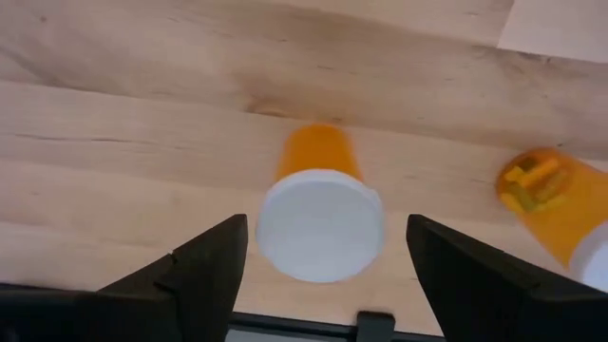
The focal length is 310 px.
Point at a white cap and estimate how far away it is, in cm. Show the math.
Location: (319, 232)
Edge pixels: (257, 225), (382, 225)
Size in pixels = 382 - 257 = 125 px
Real size ~ 4.2 cm
Distance = focal length * real size / size in pixels = 310 * 4.2 / 125 = 10.4 cm
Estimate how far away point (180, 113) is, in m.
0.16
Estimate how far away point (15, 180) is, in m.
0.18
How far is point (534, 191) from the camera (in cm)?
14.5
